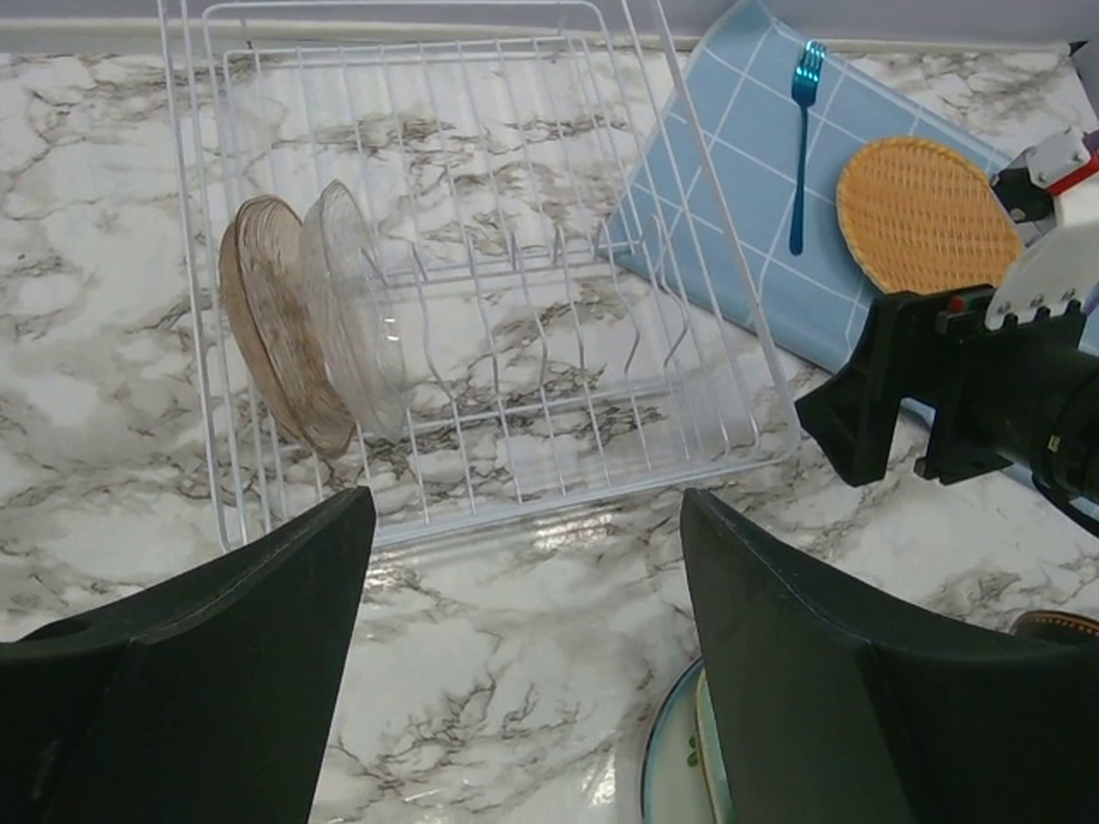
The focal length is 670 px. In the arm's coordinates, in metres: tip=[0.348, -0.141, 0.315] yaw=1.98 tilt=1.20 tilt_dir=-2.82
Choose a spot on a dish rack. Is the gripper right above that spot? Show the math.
Dish rack: pixel (570, 381)
Going straight down, the gripper lands at: (441, 594)
Gap right in the picture ≈ 0.084 m
Gap up in the picture ≈ 0.149 m
Picture right, in the arm's axes = (cos(yaw), sin(yaw)) = (cos(1.98), sin(1.98)) = (-0.398, 0.917)
Picture up, in the arm's axes = (-sin(yaw), cos(yaw)) = (-0.917, -0.398)
Move = gap right × picture right + gap up × picture up = 0.084 × (-0.398, 0.917) + 0.149 × (-0.917, -0.398) = (-0.170, 0.018) m
Target = tip + move = (0.348, -0.141) + (-0.170, 0.018) = (0.178, -0.123) m
Length of the move = √((-0.170)² + 0.018²) = 0.171 m
Lined up (within 0.02 m)? 0.171 ≥ 0.02, so no
